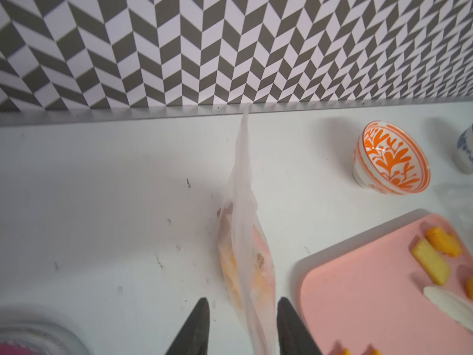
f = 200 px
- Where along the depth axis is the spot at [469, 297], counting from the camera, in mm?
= 281
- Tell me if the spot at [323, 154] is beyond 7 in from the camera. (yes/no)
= yes
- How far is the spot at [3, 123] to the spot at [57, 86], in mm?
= 80
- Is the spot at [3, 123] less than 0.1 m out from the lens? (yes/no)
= no
